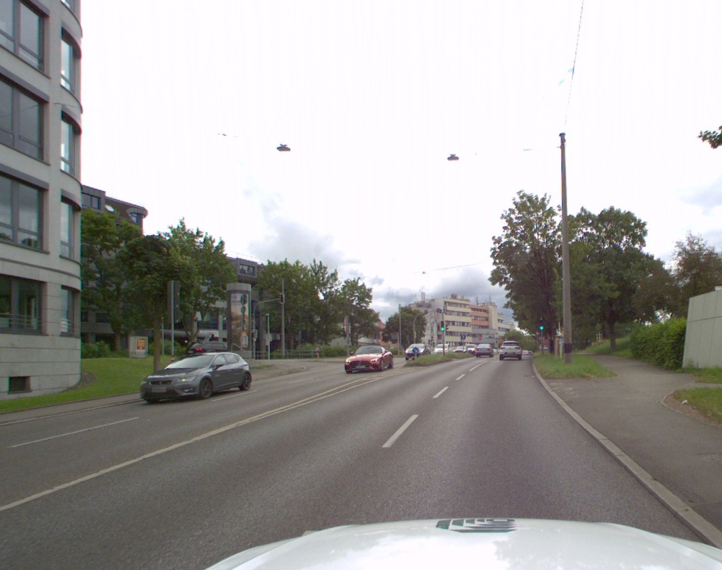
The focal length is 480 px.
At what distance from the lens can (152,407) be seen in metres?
14.6

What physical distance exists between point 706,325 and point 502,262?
62.0 feet

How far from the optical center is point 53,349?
2151cm

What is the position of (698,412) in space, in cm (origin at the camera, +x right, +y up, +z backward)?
(615, -226, -754)

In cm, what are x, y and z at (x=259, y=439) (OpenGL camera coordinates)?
(-150, -240, -787)

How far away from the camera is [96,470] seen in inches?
251

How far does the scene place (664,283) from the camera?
27142mm

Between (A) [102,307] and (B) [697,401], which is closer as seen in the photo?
(B) [697,401]

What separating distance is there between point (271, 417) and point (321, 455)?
12.1 feet

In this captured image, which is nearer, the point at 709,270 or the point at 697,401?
the point at 697,401

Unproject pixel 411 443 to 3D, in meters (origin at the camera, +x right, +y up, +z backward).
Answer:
(0.77, -2.33, -7.00)

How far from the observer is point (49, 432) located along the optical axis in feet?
34.8

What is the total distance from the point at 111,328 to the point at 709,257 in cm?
4812

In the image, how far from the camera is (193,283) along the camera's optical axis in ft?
74.5

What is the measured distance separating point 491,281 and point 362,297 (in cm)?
4851

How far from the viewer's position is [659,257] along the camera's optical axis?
37676 mm

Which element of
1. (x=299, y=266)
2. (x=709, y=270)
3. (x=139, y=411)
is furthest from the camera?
(x=299, y=266)

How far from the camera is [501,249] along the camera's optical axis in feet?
106

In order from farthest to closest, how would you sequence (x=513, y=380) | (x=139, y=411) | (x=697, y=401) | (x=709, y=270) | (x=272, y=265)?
(x=272, y=265) → (x=709, y=270) → (x=513, y=380) → (x=139, y=411) → (x=697, y=401)

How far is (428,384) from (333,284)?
197ft

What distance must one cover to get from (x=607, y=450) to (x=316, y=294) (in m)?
68.2

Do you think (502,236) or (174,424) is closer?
(174,424)

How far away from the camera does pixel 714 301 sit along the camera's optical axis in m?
16.5
